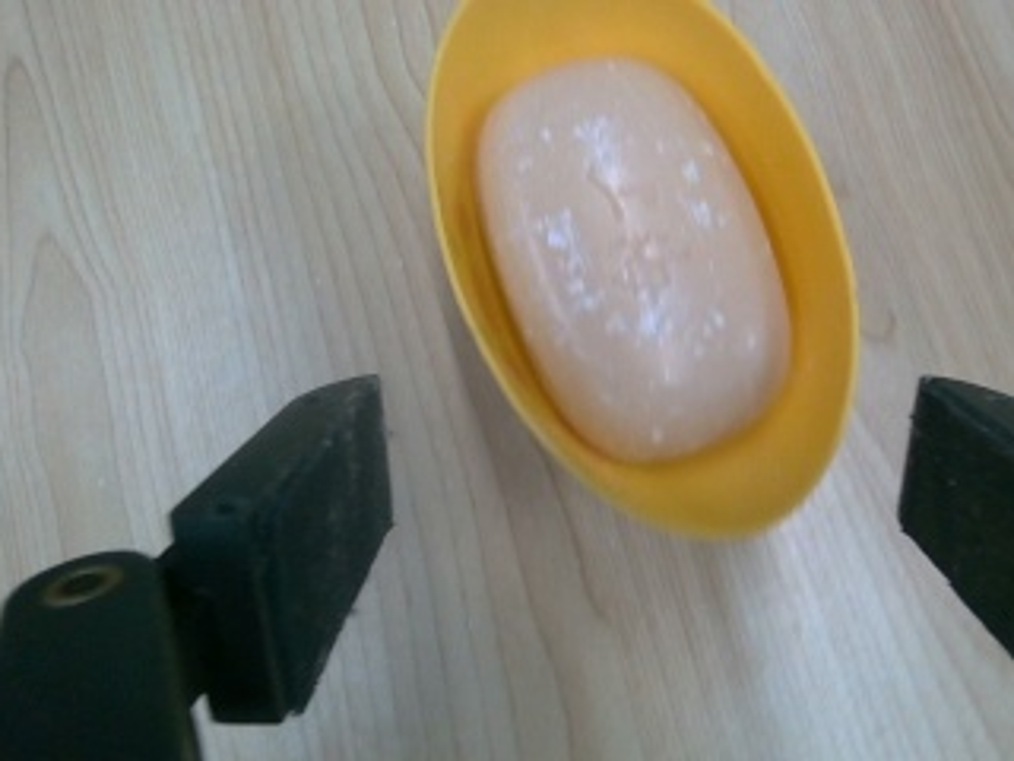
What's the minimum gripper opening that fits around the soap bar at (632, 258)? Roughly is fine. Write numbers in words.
Five centimetres.
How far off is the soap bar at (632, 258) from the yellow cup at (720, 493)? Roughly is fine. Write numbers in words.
Five centimetres.
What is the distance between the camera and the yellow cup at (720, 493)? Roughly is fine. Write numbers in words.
Fourteen centimetres.
